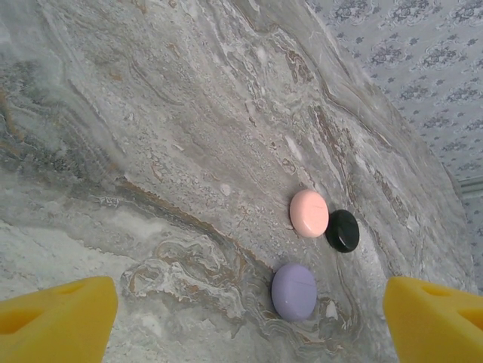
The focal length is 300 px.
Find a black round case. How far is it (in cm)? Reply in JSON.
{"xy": [343, 230], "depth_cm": 32.7}
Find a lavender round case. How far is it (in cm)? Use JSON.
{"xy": [293, 291], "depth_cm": 25.5}
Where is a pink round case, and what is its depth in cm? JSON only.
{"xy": [309, 212], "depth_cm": 29.5}
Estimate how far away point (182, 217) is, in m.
0.222
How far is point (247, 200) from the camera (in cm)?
26.9
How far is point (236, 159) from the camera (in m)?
0.272
